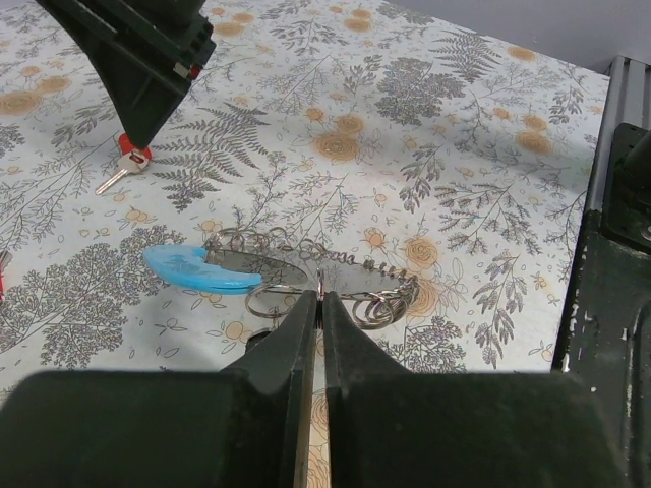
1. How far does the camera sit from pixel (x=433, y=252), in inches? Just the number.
12.6
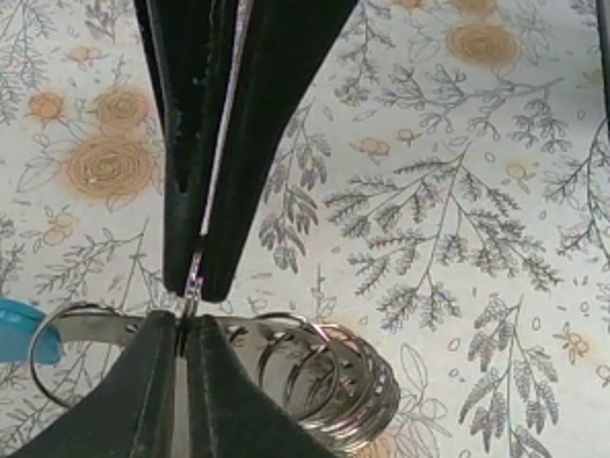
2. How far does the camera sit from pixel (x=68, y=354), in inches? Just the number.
12.1
